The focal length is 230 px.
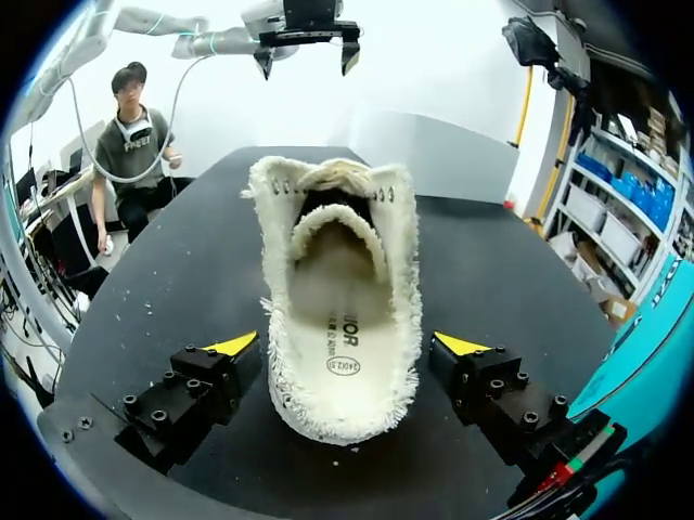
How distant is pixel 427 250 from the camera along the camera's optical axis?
0.25 meters

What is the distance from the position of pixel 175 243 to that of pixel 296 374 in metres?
0.23

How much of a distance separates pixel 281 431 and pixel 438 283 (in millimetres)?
179

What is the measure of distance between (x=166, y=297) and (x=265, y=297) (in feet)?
0.31

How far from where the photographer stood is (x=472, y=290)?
20.0 centimetres

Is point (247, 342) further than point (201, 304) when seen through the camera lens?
No

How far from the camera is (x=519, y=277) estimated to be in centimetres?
22.5

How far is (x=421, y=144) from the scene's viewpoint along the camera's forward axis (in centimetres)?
32.4

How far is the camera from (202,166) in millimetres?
1306

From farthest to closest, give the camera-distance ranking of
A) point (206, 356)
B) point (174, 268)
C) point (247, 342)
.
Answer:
1. point (174, 268)
2. point (247, 342)
3. point (206, 356)

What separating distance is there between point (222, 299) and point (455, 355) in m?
0.16

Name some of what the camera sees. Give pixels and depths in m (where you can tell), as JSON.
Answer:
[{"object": "tongue", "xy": [332, 221]}, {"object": "insole", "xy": [341, 326], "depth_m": 0.113}]

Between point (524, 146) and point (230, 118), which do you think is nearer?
point (230, 118)

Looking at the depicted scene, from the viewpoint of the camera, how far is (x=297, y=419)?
0.07 m

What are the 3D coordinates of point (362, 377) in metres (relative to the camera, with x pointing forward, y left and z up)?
(0.094, -0.006, -0.054)

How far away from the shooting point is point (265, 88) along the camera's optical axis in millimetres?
1087

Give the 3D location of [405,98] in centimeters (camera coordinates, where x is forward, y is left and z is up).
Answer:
(128.3, -39.5, 111.7)

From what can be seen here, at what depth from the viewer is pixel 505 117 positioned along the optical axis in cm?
139.0
